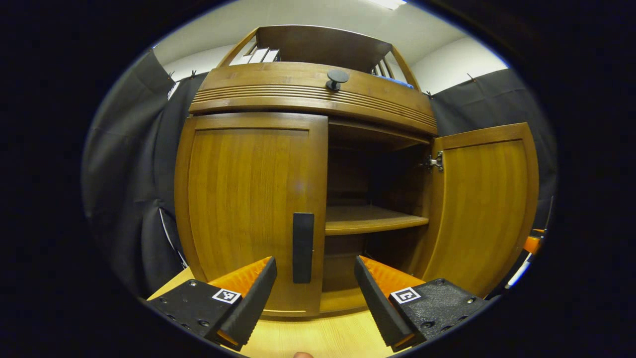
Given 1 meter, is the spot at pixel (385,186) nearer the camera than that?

yep

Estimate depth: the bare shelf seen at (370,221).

0.330 meters

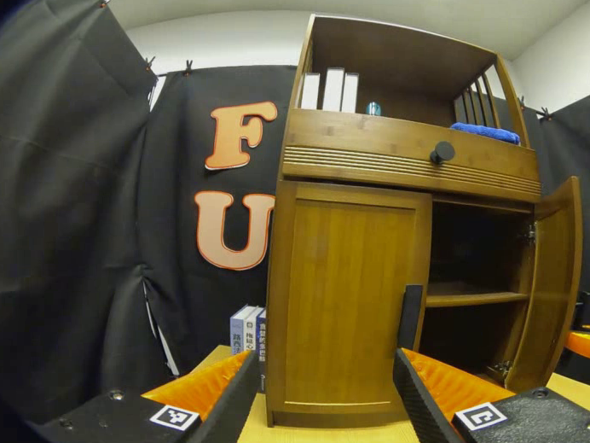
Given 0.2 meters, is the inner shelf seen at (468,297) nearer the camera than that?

nope

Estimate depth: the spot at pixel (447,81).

0.767 meters

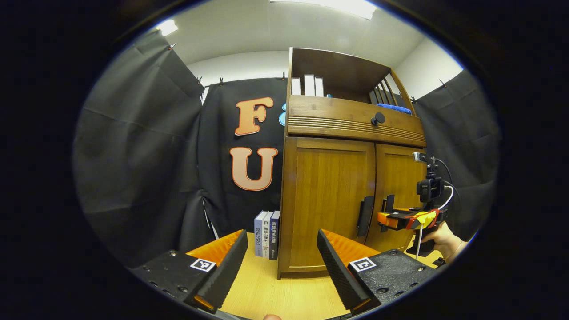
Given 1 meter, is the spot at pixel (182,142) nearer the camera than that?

yep

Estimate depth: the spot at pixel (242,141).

0.960 meters

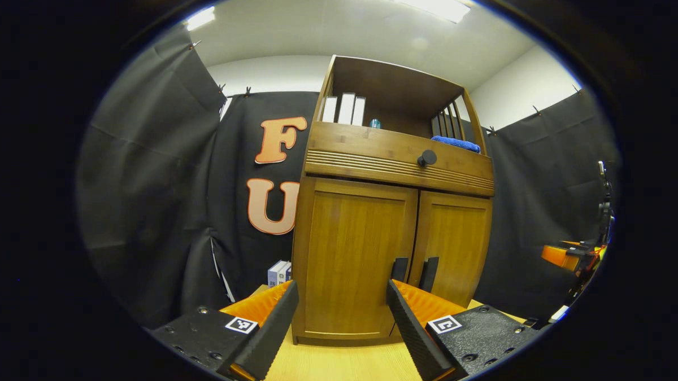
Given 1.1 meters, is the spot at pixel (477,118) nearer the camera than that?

yep

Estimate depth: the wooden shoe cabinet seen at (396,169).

0.414 meters

